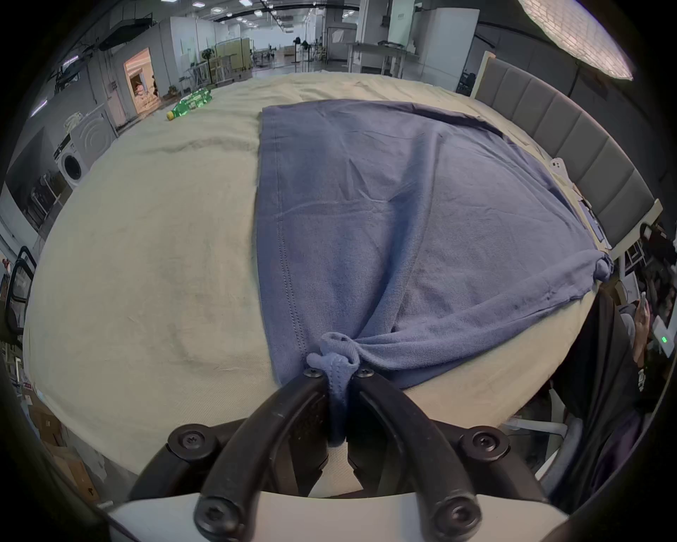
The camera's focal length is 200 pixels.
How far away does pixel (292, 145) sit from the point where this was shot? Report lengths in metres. About 0.196 m.
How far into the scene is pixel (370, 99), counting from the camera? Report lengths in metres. I'd estimate 0.326 m.
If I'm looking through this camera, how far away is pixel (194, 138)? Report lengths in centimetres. I'd say 21.8 cm.
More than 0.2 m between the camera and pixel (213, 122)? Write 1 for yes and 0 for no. 1
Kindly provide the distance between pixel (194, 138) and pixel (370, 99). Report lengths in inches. ~14.0 in
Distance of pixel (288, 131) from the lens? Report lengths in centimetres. Pixel (288, 131) sits about 21.4 cm away.
